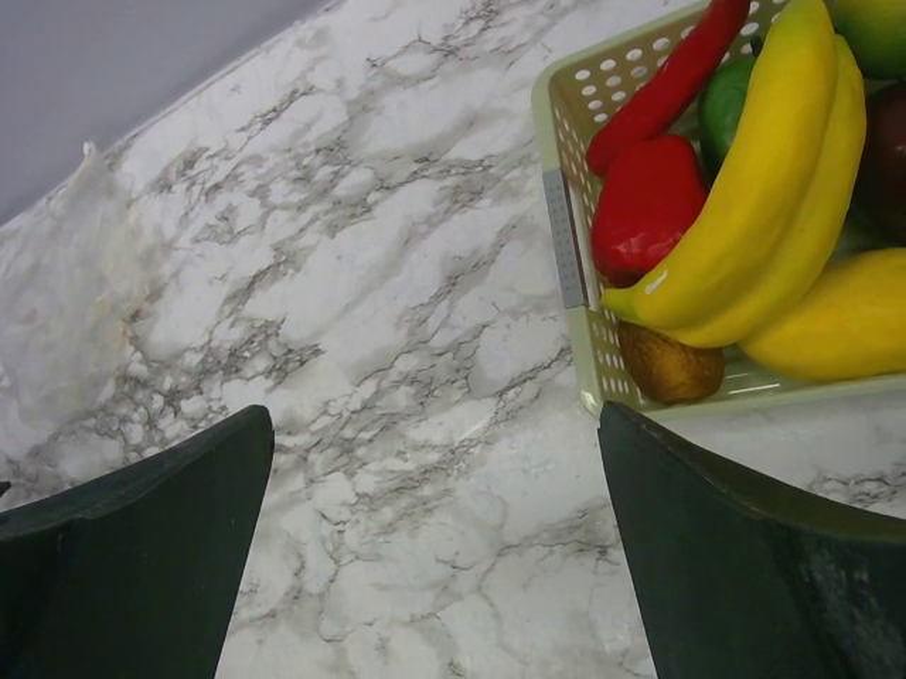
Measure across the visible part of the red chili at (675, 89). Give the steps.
Physical size ≈ 2.6 cm
Endpoints: (656, 73), (690, 103)
Apparent size = √((690 − 656)² + (103 − 73)²) = 45 px
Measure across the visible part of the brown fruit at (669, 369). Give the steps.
Physical size ≈ 5.5 cm
Endpoints: (622, 356), (721, 385)
Apparent size = √((721 − 622)² + (385 − 356)²) = 103 px
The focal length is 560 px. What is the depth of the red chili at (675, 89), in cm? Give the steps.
Depth = focal length × physical size / apparent size = 560 × 2.6 / 45 = 32.4 cm
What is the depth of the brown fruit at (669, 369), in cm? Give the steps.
Depth = focal length × physical size / apparent size = 560 × 5.5 / 103 = 29.9 cm
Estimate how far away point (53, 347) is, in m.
0.66
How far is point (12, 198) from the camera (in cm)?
72.7
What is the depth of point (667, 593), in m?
0.10
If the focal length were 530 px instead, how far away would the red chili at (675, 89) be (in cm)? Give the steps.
Depth = focal length × physical size / apparent size = 530 × 2.6 / 45 = 30.6 cm
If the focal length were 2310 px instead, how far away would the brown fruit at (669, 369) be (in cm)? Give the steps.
Depth = focal length × physical size / apparent size = 2310 × 5.5 / 103 = 123.3 cm
